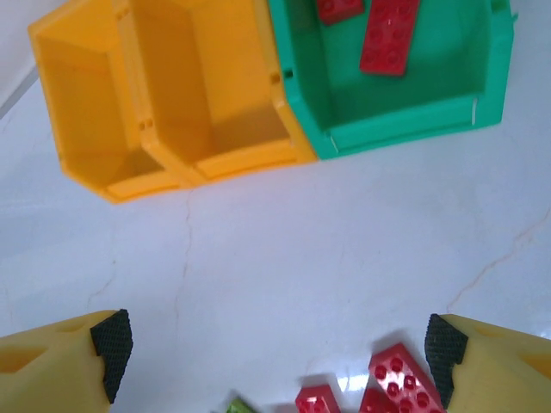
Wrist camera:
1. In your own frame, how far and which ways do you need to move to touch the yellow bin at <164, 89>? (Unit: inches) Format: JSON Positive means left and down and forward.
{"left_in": 4, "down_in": -1, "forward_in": 9}
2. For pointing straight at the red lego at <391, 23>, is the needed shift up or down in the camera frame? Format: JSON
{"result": "up"}
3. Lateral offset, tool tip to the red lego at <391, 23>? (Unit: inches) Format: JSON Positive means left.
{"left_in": -3}
